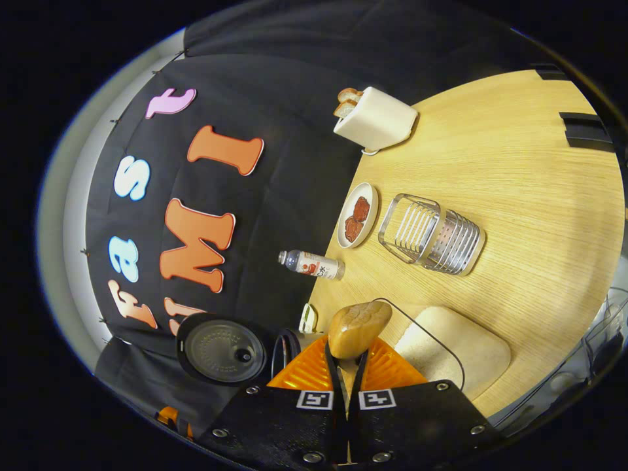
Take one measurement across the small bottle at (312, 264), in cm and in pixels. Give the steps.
Physical span: about 18.7 cm
Edges: (278, 257), (343, 271)
Span in the image = sqrt((343 - 278)^2 + (271 - 257)^2) = 66 px
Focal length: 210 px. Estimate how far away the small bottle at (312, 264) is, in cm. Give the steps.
Depth = focal length * physical span / span in the image = 210 * 18.7 / 66 = 59.5 cm
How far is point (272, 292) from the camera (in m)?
0.82
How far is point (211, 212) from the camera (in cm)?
66.4
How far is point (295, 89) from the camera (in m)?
0.61
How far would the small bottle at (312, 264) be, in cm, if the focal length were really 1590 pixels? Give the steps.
Depth = focal length * physical span / span in the image = 1590 * 18.7 / 66 = 450.5 cm
